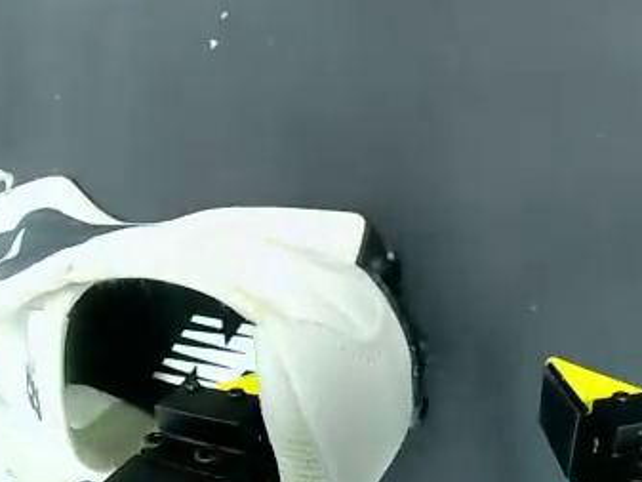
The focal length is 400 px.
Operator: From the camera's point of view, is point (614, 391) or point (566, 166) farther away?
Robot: Point (566, 166).
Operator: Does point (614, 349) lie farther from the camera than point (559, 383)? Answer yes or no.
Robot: Yes.
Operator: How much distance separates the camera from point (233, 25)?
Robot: About 167 millimetres.
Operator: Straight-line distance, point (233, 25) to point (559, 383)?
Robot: About 190 millimetres.
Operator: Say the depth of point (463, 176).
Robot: About 164 millimetres.
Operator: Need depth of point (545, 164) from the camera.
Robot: About 159 millimetres.
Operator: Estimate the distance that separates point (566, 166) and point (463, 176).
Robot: About 51 millimetres.
